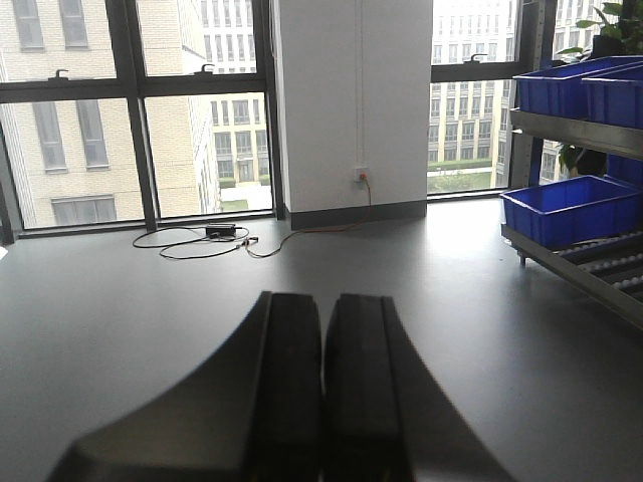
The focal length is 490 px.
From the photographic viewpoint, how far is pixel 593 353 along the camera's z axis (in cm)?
166.7

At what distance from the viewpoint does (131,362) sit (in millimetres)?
1737

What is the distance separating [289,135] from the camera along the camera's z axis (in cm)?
285.6

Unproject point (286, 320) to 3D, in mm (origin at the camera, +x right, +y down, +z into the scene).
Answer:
(-5, 21, 103)

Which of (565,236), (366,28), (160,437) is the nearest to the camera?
(160,437)

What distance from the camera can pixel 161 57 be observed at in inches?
117.61

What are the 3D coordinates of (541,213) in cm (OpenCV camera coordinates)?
(92.8, -1.9, 199.2)

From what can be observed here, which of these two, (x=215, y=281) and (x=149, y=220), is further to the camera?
(x=149, y=220)

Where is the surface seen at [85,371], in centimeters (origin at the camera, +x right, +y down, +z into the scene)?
(-75.8, 52.1, 170.1)

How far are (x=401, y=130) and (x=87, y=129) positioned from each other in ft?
6.202

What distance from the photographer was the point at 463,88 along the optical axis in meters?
3.304

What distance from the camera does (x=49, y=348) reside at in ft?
6.034

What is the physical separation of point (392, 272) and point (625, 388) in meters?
1.052

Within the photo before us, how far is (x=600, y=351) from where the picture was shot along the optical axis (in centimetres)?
167.2

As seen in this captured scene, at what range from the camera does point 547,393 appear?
1.489 metres

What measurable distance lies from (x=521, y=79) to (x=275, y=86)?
1431mm

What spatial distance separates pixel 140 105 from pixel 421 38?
170.5 centimetres

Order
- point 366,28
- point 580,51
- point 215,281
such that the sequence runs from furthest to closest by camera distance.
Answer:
point 580,51 → point 366,28 → point 215,281

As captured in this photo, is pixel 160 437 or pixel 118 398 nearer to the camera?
pixel 160 437

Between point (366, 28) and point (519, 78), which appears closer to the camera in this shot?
point (519, 78)

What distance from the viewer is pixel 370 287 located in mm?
2213

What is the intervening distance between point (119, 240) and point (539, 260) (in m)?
2.264

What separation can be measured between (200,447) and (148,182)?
10.408 ft
